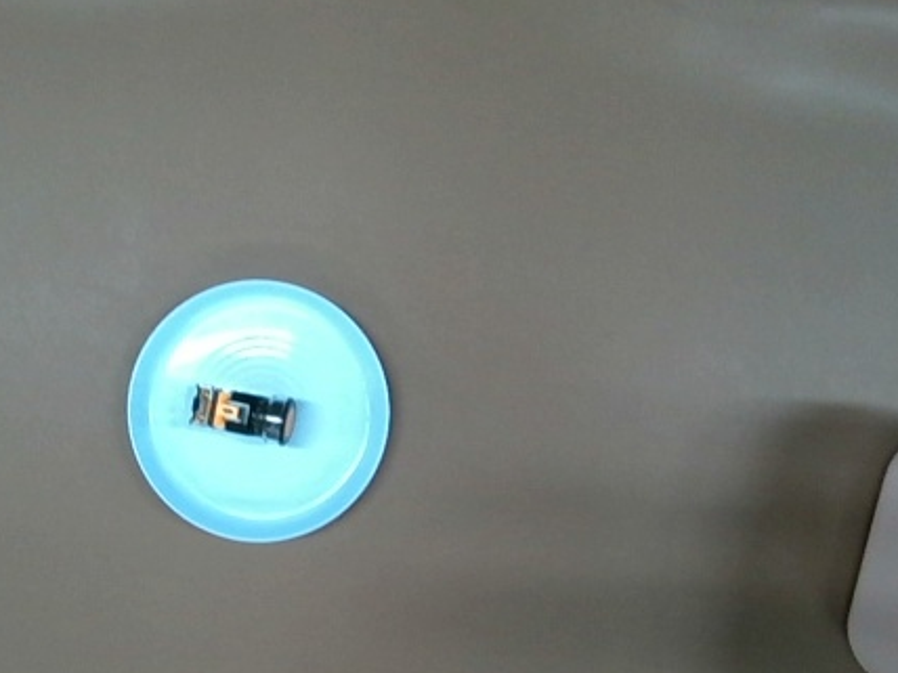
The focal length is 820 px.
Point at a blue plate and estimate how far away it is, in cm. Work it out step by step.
Position in the image: (332, 466)
Endpoints: (126, 410), (391, 410)
Apparent size = 391 - 126 = 265 px
Actual size ≈ 18.9 cm
Distance from the camera = focal length · actual size / apparent size = 820 · 18.9 / 265 = 58.5 cm
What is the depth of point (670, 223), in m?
0.591
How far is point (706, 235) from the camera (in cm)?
59.1
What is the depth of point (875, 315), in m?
0.596
